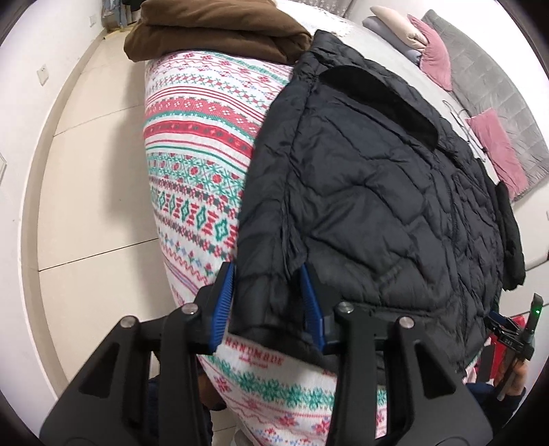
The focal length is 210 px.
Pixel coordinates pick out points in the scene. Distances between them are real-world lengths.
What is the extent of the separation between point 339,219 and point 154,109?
230 millimetres

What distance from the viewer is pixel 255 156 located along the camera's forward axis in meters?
0.16

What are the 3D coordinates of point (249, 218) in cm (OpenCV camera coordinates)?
(-1.1, -0.1, 13.9)

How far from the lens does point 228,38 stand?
0.22m

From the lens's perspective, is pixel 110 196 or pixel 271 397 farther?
pixel 110 196

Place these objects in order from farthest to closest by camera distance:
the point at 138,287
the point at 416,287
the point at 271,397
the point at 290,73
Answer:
the point at 138,287 → the point at 290,73 → the point at 416,287 → the point at 271,397

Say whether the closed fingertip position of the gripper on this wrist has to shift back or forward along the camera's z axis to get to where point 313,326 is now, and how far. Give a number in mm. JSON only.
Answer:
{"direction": "back", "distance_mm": 51}

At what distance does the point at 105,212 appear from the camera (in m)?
0.51

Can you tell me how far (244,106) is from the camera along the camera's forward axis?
0.630 ft

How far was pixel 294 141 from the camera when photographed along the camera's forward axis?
0.18 metres

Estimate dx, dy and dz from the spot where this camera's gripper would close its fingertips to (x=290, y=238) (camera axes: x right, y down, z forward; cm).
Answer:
(1.6, -2.2, 1.5)

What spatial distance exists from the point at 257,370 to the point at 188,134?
192 mm

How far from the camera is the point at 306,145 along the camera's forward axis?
0.603 feet

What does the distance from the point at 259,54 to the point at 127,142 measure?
0.60m

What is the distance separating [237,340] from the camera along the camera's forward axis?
121 mm

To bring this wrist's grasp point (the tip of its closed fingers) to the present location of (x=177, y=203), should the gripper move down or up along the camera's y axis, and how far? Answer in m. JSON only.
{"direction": "up", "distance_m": 0.047}

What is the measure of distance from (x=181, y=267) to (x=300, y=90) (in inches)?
8.68

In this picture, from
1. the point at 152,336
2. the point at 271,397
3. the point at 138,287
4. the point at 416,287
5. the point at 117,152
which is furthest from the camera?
the point at 117,152

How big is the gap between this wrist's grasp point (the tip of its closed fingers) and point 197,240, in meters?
0.05

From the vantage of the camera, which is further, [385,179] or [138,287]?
[138,287]

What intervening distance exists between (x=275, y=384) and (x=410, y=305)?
0.426ft

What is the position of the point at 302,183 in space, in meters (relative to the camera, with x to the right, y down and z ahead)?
(0.028, -0.029, 0.167)

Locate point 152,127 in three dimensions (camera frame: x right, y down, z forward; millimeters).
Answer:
(-126, -102, 194)

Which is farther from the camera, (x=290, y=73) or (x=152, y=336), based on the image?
(x=290, y=73)

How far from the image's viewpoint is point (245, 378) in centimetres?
11.1

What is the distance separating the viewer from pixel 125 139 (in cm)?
61.1

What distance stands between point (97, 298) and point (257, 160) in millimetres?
588
